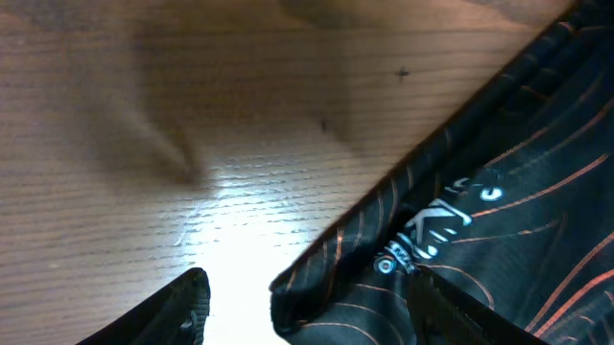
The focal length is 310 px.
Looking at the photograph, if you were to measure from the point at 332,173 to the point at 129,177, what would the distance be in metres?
0.079

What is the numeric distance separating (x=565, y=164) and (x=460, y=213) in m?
0.048

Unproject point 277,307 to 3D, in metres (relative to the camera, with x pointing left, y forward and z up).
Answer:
(0.015, 0.143, -0.062)

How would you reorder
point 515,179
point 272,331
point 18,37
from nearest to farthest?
point 18,37
point 515,179
point 272,331

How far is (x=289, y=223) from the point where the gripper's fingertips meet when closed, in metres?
0.042

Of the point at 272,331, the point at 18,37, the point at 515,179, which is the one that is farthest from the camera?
the point at 272,331

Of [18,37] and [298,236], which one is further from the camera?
[298,236]

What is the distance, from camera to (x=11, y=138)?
103 mm

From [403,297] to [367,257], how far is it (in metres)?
0.022

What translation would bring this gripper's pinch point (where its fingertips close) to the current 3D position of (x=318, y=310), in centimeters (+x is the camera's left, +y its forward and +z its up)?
(-0.5, 4.2, -2.7)

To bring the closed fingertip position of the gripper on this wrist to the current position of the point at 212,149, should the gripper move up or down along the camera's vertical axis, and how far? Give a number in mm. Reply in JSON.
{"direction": "up", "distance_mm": 43}

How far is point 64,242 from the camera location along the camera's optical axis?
0.382 feet

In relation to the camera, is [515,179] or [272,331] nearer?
[515,179]

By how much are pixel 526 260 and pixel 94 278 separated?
6.84 inches

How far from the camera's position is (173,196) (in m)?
0.121

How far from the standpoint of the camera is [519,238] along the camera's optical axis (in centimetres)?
12.4

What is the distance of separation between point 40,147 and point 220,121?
0.199 feet

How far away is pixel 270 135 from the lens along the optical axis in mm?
122

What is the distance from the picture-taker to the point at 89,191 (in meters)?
0.113

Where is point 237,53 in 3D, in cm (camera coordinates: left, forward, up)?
(2.6, 11.1, 4.3)

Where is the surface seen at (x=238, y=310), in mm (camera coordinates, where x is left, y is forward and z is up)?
(32, 142, -63)

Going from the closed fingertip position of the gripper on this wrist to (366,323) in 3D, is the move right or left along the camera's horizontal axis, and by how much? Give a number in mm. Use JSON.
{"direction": "right", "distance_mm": 25}

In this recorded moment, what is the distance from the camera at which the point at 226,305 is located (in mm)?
140

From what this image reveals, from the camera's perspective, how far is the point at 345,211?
5.50 inches

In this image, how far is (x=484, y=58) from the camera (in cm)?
13.4
